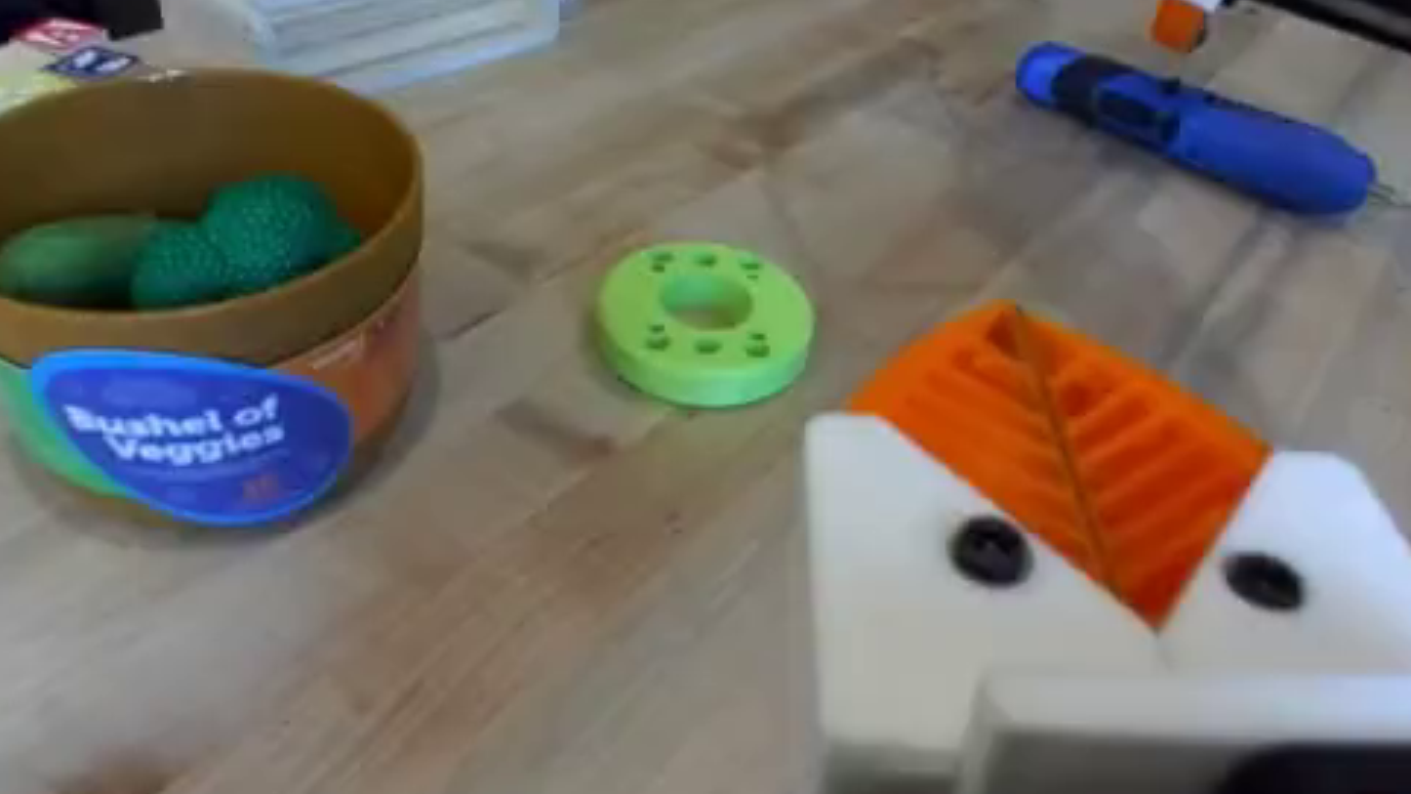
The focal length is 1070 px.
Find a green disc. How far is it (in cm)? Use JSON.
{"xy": [704, 312], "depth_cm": 44.7}
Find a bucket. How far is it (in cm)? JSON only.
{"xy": [203, 408], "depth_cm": 29.3}
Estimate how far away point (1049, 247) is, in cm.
54.1
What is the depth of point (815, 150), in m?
0.591
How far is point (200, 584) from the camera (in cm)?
32.4
